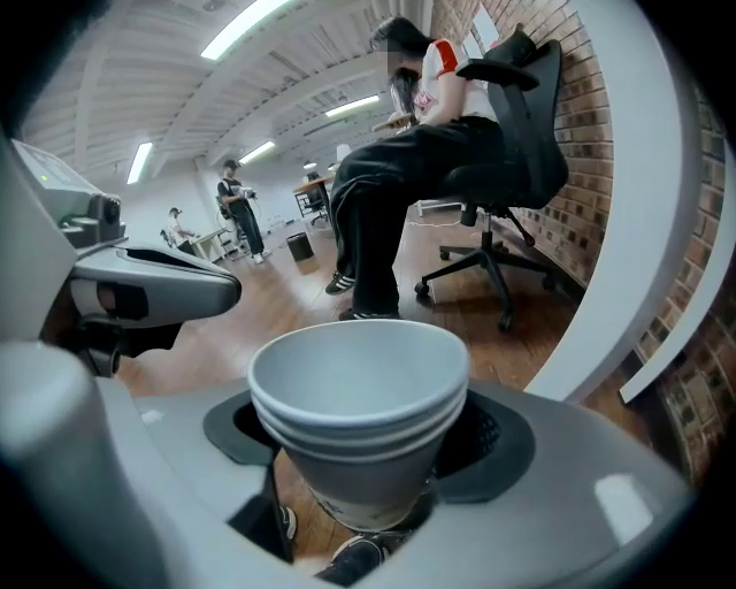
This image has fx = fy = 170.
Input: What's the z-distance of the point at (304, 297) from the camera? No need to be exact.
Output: That's 1.05 metres.
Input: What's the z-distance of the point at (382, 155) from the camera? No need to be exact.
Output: That's 0.43 metres.
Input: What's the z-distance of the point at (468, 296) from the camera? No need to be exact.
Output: That's 0.68 metres.
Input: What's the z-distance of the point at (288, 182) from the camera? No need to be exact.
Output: That's 4.29 metres.
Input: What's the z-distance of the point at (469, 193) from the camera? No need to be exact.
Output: That's 0.40 metres.
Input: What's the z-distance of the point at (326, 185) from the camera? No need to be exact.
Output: That's 1.99 metres.
